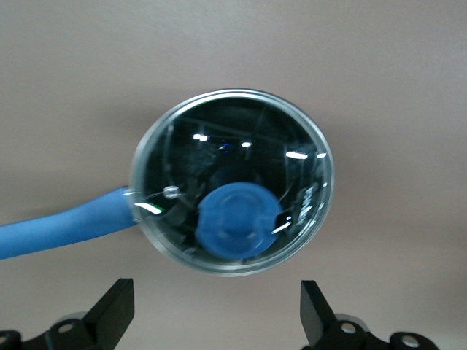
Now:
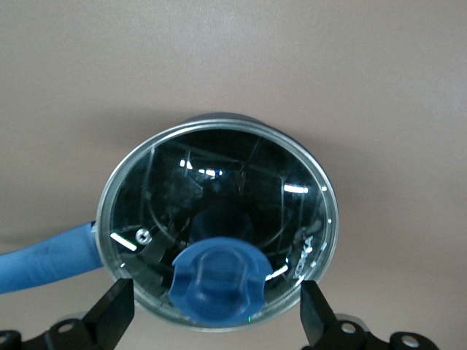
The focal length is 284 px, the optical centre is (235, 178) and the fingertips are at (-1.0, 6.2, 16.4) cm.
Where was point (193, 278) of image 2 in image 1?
[217, 219]
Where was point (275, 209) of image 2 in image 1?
[279, 174]
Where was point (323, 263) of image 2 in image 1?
[318, 221]
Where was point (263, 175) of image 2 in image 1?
[267, 143]
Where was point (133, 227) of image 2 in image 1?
[156, 194]
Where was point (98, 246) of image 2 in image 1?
[131, 207]
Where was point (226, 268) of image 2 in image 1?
[243, 211]
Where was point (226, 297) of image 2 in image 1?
[243, 235]
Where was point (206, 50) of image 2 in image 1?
[212, 33]
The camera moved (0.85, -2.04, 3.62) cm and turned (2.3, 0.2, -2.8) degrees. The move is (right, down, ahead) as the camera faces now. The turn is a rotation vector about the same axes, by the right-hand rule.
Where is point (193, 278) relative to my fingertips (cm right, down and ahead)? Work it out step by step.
In image 1: (217, 219)
Lens distortion: small
With the camera's turn undone = (217, 219) rotated by (-2.3, -0.2, 2.8) degrees = (214, 230)
Shift in y = 230 - 278 = -48 px
Pixels from centre = 230 - 178 = 52 px
Depth = (focal length * move down - pixels from centre * move ahead) / shift = (284 * (-2.04) - 52 * 3.62) / (-48) = (-579.36 - 188.24) / (-48) = -767.6 / (-48) = 16.0 cm
Right of the camera = (x - centre x) * depth / focal length = (193 - 235) * 16.0 / 284 = -2.4 cm
Down from the camera = (y - centre y) * depth / focal length = (278 - 178) * 16.0 / 284 = 5.6 cm
From the fingertips = (right, down, depth) - fingertips = (-2.4, 5.6, 16.0) - (-1.0, 6.2, 16.4) = (-1.4, -0.6, -0.4) cm
Is that point where the fingertips would close? yes
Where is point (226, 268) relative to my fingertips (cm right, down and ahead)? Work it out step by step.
In image 1: (243, 211)
Lens distortion: small
With the camera's turn undone = (243, 211) rotated by (-2.3, -0.2, 2.8) degrees = (240, 223)
Shift in y = 223 - 268 = -45 px
Pixels from centre = 223 - 178 = 45 px
Depth = (focal length * move down - pixels from centre * move ahead) / shift = (284 * (-2.04) - 45 * 3.62) / (-45) = (-579.36 - 162.9) / (-45) = -742.26 / (-45) = 16.5 cm
Right of the camera = (x - centre x) * depth / focal length = (226 - 235) * 16.5 / 284 = -0.5 cm
Down from the camera = (y - centre y) * depth / focal length = (268 - 178) * 16.5 / 284 = 5.2 cm
From the fingertips = (right, down, depth) - fingertips = (-0.5, 5.2, 16.5) - (-1.0, 6.2, 16.4) = (0.5, -1.0, 0.1) cm
Is that point where the fingertips would close? yes
